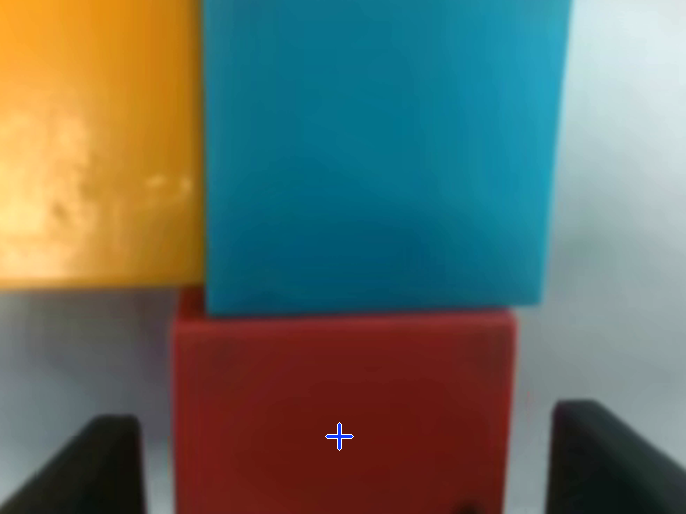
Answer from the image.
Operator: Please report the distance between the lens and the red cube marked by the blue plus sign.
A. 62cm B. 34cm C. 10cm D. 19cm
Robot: C.
